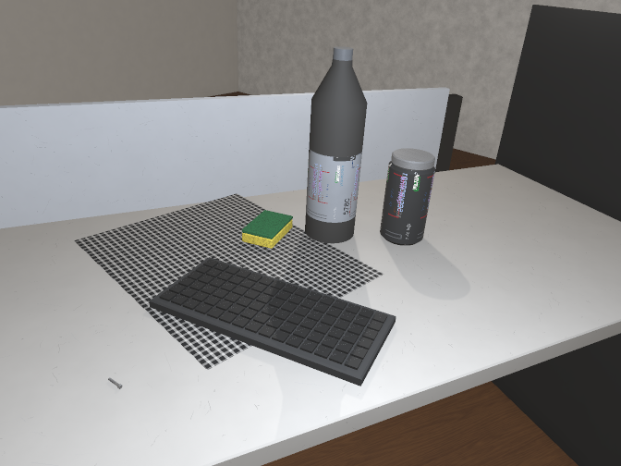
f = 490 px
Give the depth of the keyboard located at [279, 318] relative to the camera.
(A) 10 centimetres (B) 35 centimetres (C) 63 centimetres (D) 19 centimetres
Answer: C
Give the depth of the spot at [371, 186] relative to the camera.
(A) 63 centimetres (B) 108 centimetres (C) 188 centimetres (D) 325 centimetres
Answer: B
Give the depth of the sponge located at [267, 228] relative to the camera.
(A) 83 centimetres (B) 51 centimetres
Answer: A
